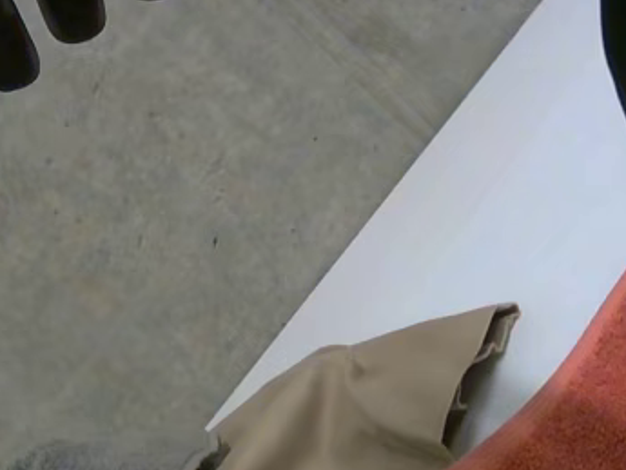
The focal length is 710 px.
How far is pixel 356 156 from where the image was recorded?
26.23 inches

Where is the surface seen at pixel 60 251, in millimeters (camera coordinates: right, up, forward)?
(-215, -14, 599)

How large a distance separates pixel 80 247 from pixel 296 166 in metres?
0.203

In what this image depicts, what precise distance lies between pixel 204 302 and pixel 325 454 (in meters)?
0.307

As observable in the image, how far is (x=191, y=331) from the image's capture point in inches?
25.04

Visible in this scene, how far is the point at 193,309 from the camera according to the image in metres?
0.635

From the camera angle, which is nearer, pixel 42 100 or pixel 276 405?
pixel 276 405

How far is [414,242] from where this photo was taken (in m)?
0.545

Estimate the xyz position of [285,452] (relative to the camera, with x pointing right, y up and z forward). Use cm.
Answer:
(-1.3, -10.7, 34.6)

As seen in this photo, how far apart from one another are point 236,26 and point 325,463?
41.0 centimetres

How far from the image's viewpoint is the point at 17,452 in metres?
0.602

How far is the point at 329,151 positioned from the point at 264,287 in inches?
5.46

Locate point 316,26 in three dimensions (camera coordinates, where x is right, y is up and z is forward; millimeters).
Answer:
(3, 188, 645)

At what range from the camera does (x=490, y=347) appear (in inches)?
13.90

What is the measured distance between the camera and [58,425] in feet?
2.004

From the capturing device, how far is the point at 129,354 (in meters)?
0.623

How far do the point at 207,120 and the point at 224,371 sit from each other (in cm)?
22.6

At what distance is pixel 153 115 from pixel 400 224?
230 mm

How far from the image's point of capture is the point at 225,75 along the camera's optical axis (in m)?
0.626

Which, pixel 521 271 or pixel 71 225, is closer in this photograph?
pixel 521 271
